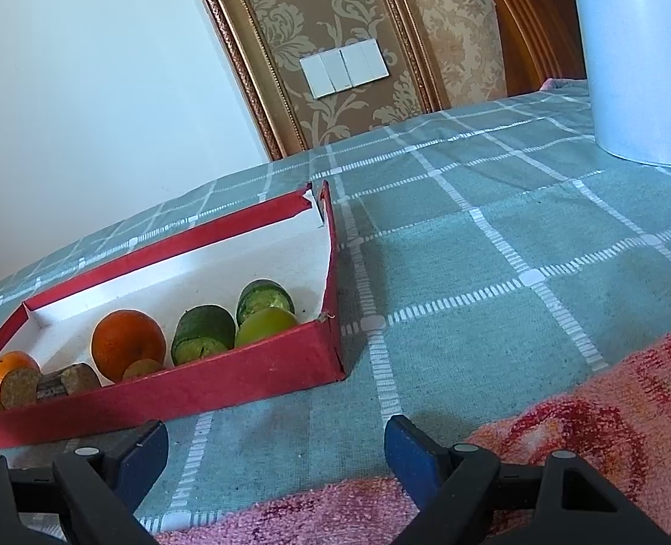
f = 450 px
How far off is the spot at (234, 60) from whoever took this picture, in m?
Around 0.749m.
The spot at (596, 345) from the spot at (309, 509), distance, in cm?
Estimated: 13.0cm.
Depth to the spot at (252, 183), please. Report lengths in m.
Depth: 0.570m.
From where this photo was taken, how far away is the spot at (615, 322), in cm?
The spot at (615, 322) sits about 16.9cm away.
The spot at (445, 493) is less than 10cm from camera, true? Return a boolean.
True
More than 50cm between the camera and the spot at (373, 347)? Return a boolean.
False
